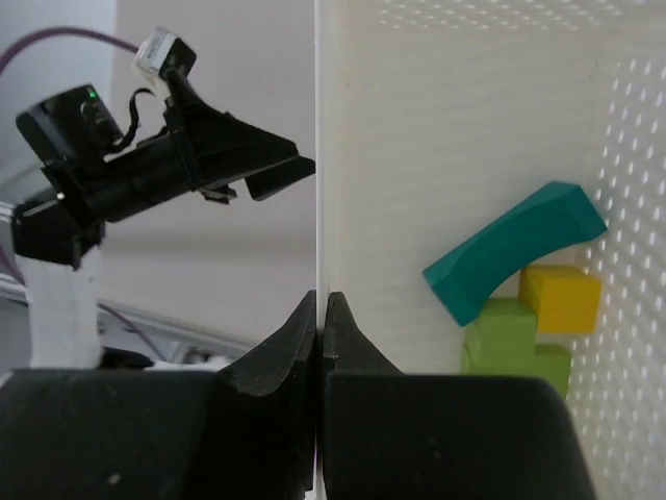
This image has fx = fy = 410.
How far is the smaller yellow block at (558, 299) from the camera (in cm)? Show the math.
Physical span ≈ 3.2 cm
Opposite edges: (558, 333), (560, 266)
Span in pixels = √((560 - 558)² + (333 - 266)²) = 67 px
Distance = focal length × physical span / span in pixels = 410 × 3.2 / 67 = 19.6 cm
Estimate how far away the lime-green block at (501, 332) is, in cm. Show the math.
Physical span ≈ 3.2 cm
Opposite edges: (466, 332), (535, 332)
Span in pixels = 535 - 466 = 69 px
Distance = focal length × physical span / span in pixels = 410 × 3.2 / 69 = 19.0 cm
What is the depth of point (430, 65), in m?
0.177
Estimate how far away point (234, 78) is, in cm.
60.7
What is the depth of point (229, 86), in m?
0.612
